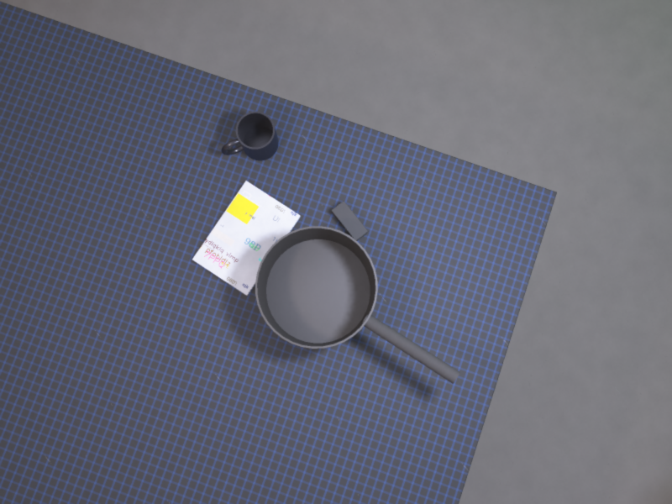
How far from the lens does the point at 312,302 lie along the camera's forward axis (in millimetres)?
1120

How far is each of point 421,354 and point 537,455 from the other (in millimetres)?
1029

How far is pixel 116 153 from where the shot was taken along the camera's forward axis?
3.797 feet

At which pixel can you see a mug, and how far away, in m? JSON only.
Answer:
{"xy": [254, 136], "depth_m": 1.158}

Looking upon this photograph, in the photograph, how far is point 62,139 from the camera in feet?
3.806

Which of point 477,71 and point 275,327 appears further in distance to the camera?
point 477,71

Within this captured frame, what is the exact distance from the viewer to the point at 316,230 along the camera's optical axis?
1.046 meters

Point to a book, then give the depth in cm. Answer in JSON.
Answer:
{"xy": [244, 237], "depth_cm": 112.9}

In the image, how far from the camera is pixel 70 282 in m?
1.127

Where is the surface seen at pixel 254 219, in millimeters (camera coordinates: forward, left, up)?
(1133, 149, 59)

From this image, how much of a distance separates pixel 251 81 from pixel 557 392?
4.328ft

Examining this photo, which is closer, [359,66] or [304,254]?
[304,254]

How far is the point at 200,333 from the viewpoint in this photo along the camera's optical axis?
43.97 inches

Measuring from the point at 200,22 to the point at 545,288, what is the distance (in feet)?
4.433

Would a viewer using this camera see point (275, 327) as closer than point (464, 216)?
Yes

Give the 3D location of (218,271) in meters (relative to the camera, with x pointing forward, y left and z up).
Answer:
(1.121, 0.212, -0.036)

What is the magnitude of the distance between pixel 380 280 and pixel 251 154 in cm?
32.7

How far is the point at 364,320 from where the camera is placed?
1007 mm

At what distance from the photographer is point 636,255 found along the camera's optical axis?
1874 mm
